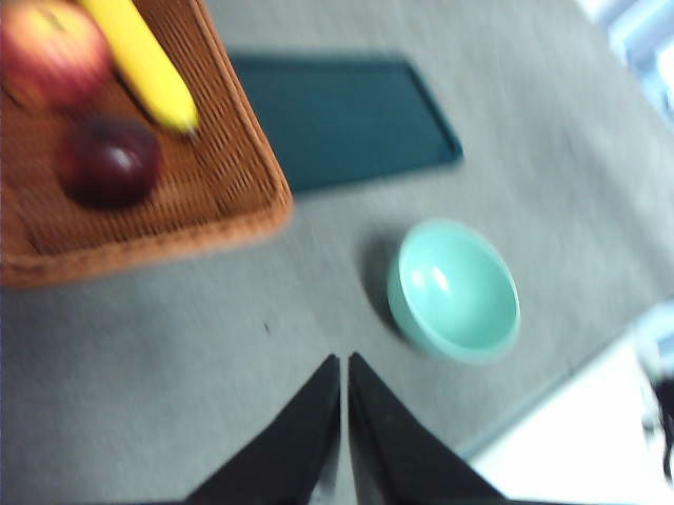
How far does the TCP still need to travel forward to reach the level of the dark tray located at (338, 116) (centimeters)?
41.0
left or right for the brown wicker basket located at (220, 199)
left
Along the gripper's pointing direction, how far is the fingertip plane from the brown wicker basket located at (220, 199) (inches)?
10.4
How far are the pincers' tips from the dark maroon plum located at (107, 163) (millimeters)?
236
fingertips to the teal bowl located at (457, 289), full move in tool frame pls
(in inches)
4.2 to the right, 4.8 down, 12.1 forward
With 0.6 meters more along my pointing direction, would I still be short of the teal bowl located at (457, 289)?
no
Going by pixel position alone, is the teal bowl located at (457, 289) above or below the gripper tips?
above
